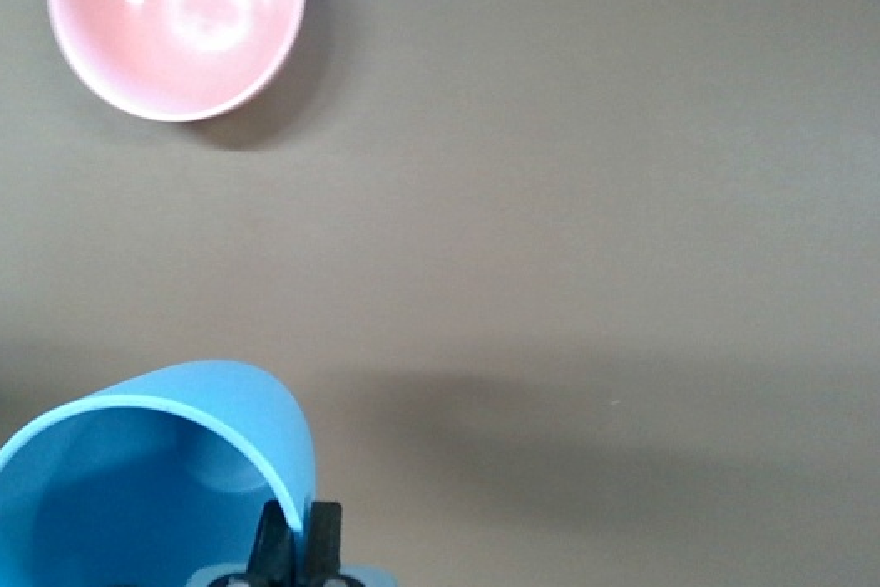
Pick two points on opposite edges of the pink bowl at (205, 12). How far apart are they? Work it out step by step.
True span: about 13.3 cm
Edge pixels: (49, 12), (301, 12)
Span in pixels = 301 - 49 = 252 px
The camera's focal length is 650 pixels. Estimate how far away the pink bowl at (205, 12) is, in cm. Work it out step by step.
Distance from the camera = focal length * true span / span in pixels = 650 * 13.3 / 252 = 34.3 cm
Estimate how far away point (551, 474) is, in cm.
39.8
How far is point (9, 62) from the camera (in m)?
0.397
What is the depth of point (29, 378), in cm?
42.3
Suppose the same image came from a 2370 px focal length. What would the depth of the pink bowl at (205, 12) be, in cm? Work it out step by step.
Distance from the camera = focal length * true span / span in pixels = 2370 * 13.3 / 252 = 125.1 cm
